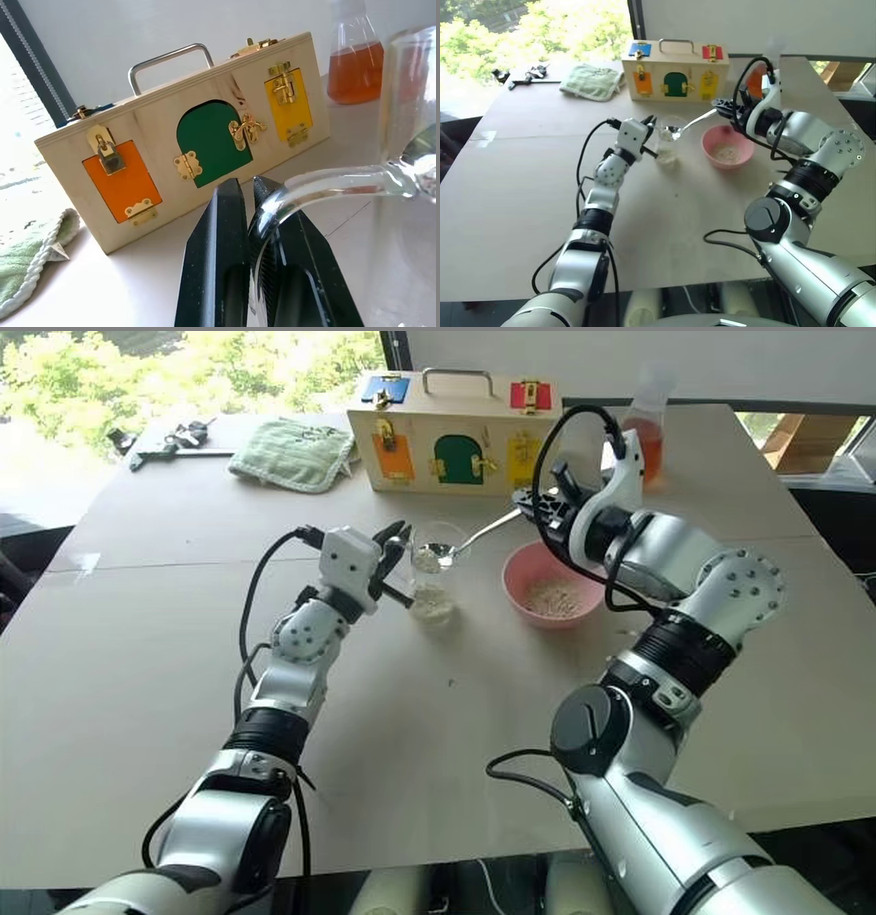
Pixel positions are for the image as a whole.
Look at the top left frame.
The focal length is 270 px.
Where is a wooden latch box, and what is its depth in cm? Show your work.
Location: (198, 164)
Edges: (65, 189), (315, 58)
Size in pixels = √((315 − 65)² + (189 − 58)²) = 282 px
Actual size ≈ 29.8 cm
Depth = focal length × actual size / size in pixels = 270 × 29.8 / 282 = 28.5 cm
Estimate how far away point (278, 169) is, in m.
0.316
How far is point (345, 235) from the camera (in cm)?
19.0
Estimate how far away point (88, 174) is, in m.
0.245
